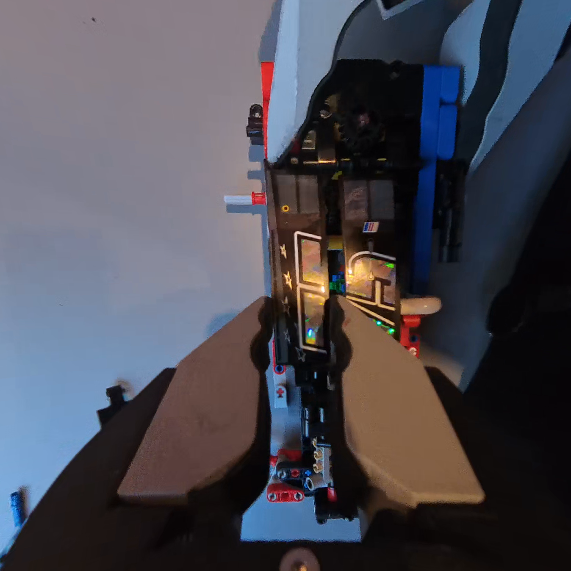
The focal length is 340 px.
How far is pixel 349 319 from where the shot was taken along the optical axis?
11.4 cm

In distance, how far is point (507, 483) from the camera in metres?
0.058

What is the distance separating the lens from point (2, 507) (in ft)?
0.718

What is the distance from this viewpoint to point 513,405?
0.587ft

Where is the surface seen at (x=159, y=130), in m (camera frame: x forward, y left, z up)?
(0.213, 0.070, 0.084)

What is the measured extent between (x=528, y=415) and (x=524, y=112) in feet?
0.583

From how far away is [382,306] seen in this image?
14.4cm

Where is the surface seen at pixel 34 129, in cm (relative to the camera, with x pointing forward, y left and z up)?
(21.2, 13.8, 8.2)

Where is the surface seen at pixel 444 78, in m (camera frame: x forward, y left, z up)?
(0.162, -0.071, 0.089)

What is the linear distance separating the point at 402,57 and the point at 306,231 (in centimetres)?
13.8

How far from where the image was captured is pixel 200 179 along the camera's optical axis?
214 mm

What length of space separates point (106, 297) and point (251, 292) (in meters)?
0.088

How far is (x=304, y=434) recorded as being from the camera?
0.560ft

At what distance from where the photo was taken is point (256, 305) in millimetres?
123

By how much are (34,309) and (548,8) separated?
0.281m

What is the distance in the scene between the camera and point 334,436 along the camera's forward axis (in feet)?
0.238

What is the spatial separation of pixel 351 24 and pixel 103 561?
0.255 metres

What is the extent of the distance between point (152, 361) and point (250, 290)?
0.078 m
